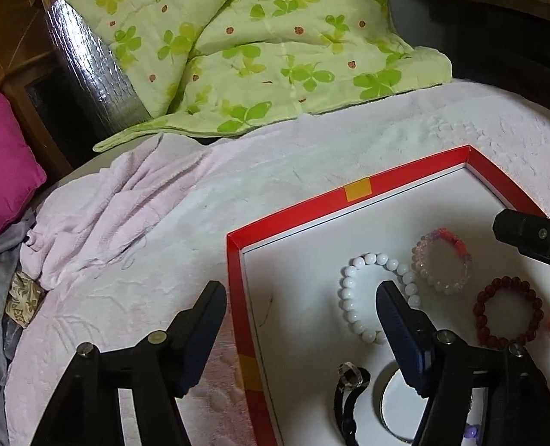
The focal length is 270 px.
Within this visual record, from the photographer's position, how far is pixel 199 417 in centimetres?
16.0

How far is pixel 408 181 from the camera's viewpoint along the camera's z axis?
0.23m

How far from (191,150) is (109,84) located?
50.9cm

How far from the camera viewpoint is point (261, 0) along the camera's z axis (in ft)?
1.56

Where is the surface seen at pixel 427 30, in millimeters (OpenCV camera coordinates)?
(485, -640, 587)

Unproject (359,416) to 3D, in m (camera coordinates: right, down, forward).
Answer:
(0.049, 0.122, 0.127)

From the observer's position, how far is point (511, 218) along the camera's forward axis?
10.0cm

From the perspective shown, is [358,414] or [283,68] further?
[283,68]

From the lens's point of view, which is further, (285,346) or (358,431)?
(285,346)

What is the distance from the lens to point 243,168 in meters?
0.37

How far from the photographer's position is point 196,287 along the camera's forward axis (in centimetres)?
24.9

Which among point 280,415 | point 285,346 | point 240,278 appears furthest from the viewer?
point 240,278

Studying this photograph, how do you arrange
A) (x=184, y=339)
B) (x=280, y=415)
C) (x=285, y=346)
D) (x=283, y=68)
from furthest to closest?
(x=283, y=68) → (x=285, y=346) → (x=280, y=415) → (x=184, y=339)

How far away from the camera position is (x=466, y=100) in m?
0.33

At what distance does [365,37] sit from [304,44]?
0.17 metres

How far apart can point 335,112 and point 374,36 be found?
33.5 cm

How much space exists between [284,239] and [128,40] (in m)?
0.69

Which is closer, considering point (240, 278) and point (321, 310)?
point (321, 310)

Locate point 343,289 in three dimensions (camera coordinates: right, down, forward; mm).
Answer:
(51, 51, 190)

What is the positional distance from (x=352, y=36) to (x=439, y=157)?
0.45m

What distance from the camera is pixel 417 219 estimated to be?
20.7 cm

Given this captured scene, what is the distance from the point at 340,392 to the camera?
0.444 ft

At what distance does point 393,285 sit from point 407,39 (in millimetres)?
881
